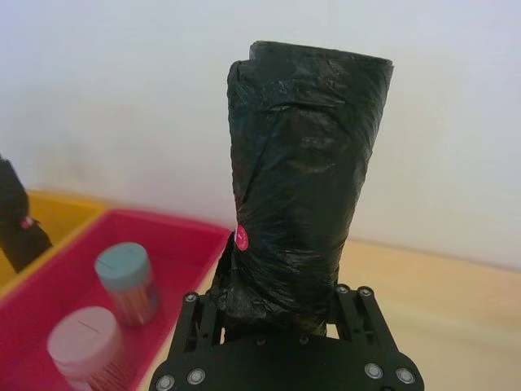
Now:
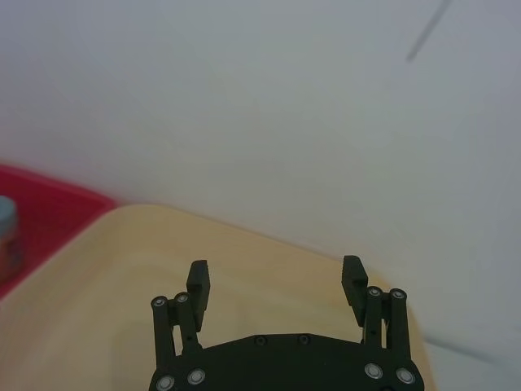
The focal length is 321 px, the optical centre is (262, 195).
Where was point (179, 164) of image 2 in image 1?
hidden
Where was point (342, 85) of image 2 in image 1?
out of view
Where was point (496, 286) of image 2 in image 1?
out of view
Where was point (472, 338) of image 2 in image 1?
out of view
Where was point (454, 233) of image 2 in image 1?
out of view
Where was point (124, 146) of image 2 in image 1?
hidden
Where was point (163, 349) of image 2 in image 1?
on the gripper
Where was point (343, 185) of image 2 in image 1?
out of view
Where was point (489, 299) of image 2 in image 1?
out of view
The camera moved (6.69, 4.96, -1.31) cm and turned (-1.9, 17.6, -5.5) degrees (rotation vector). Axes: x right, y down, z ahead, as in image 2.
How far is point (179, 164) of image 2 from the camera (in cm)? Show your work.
Match in image 1: hidden, so can't triangulate
Depth ≈ 37.6 cm
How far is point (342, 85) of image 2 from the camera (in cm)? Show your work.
Match in image 1: out of view, so can't triangulate
Depth ≈ 29.3 cm
